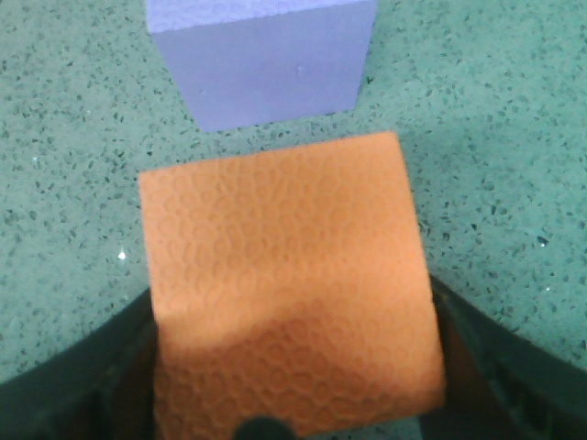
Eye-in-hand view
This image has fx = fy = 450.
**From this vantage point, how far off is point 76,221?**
Estimated at 6.4 inches.

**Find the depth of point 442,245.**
Estimated at 6.2 inches.

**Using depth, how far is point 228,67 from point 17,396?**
Approximately 3.9 inches.

